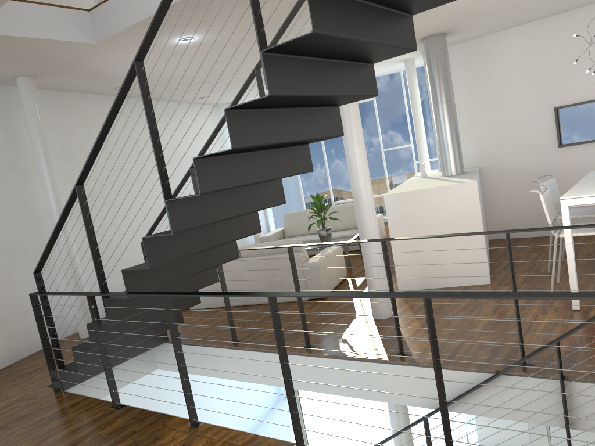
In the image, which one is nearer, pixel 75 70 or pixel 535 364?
pixel 535 364

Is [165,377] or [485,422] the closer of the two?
[485,422]

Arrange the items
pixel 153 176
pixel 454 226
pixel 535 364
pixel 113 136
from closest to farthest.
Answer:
pixel 535 364, pixel 454 226, pixel 113 136, pixel 153 176

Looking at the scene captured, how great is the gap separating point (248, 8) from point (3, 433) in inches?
127

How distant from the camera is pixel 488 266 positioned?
4.34 m

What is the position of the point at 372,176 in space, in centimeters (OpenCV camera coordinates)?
(129, -102, 880)

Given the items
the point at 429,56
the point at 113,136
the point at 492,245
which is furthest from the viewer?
the point at 113,136

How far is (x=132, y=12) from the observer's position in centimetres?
365

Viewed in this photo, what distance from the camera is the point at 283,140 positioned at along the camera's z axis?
244 cm

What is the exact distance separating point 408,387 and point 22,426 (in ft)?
7.50

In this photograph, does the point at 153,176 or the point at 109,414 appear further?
the point at 153,176

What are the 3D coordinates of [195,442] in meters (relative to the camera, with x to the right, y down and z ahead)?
(-0.49, 0.99, 2.48)

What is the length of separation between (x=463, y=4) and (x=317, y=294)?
3072 millimetres

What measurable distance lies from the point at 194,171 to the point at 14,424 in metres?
1.93

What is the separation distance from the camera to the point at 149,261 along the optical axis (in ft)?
8.77

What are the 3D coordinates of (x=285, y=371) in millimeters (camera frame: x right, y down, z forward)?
(-53, 573, 2188)

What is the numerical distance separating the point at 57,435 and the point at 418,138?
6.05 m

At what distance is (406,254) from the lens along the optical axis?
4.35m

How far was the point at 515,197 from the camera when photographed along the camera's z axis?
5.61 meters

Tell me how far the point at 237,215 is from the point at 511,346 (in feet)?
5.59

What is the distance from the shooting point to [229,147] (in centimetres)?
857

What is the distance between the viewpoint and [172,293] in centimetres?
254

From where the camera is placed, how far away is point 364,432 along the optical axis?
14.3ft
